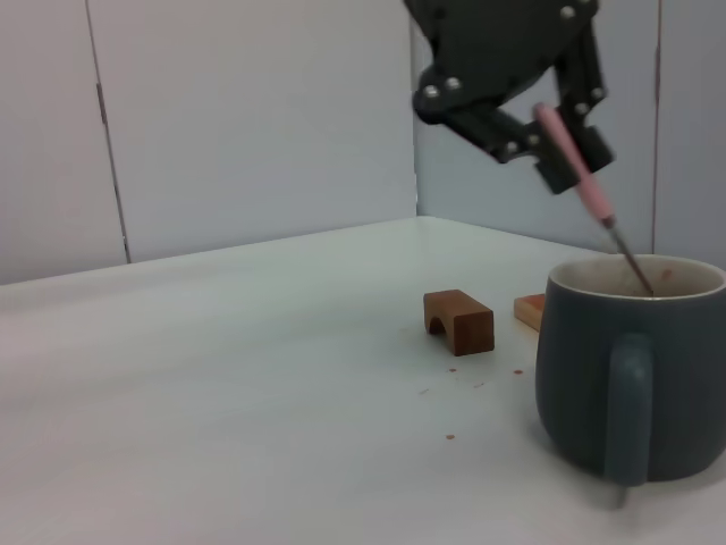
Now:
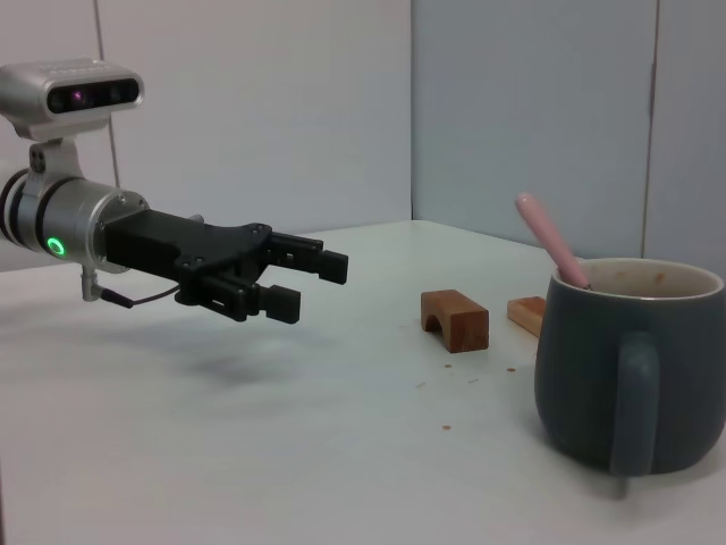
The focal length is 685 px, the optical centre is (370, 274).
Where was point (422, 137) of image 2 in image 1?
[427, 133]
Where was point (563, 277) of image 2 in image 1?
[560, 278]
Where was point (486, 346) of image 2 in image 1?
[492, 348]
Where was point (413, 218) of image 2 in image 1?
[418, 214]
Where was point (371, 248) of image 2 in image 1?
[377, 247]
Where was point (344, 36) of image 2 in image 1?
[343, 33]
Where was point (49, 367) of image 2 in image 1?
[48, 381]
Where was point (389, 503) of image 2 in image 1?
[385, 519]
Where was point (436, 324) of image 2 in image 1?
[439, 326]
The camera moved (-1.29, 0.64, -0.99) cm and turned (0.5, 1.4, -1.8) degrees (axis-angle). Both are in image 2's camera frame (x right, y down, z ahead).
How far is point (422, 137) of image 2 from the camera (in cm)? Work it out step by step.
Match in image 1: (427, 133)
Lens distortion: small
With the camera's turn undone = (427, 133) rotated by (-0.5, -1.4, 1.8) degrees = (414, 141)
Disparity in x = 414 - 422 = -8 px, too small to triangulate
Estimated depth ~ 97.0 cm
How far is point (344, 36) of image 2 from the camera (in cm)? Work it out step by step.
Match in image 1: (343, 33)
Lens distortion: small
With the camera's turn undone = (343, 33) rotated by (-0.5, -1.4, 1.8) degrees = (334, 38)
Disparity in x = 334 - 344 = -10 px
Pixels from centre = 334 - 370 = -36 px
Depth = (focal length * move right - pixels from centre * move ahead) / disparity = (685 * (-1.29) - (-36) * (-0.99)) / (-10) = (-883.65 - 35.64) / (-10) = -919.29 / (-10) = 91.9 cm
